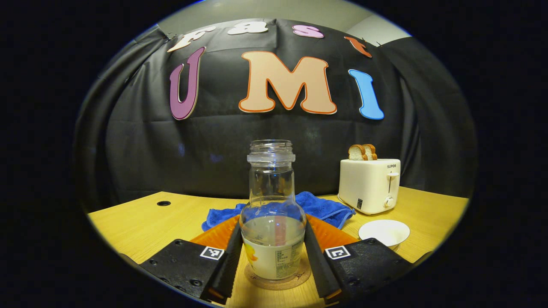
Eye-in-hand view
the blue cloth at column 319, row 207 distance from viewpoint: 29.2 centimetres.
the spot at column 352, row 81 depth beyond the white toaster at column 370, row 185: 18.0 centimetres.
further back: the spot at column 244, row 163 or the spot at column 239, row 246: The spot at column 244, row 163.
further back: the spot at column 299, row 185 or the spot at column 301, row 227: The spot at column 299, row 185.
